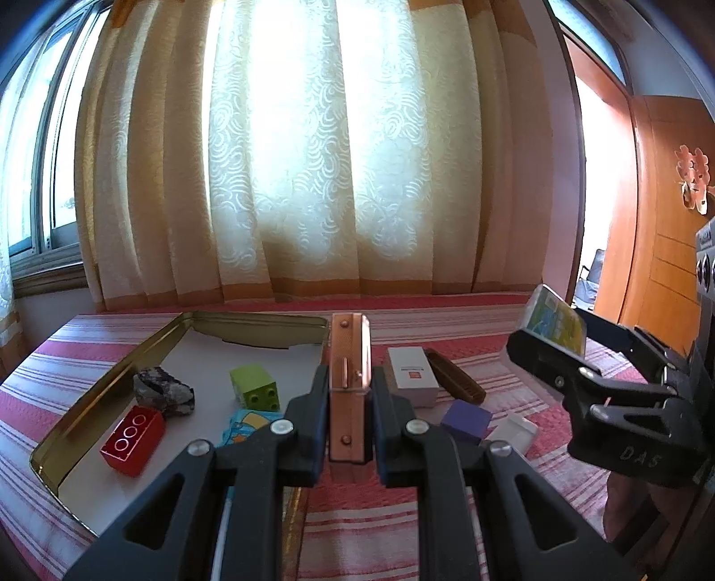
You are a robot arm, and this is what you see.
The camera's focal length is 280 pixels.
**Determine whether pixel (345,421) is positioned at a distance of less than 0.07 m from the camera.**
nope

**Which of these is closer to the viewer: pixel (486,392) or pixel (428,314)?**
pixel (486,392)

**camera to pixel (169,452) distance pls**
0.161 m

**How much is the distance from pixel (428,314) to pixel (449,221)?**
0.201 m

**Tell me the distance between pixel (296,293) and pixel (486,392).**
0.365 m

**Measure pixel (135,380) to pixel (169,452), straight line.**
0.072 m

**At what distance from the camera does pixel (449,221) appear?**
0.502 m

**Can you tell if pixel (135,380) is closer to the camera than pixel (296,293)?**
yep

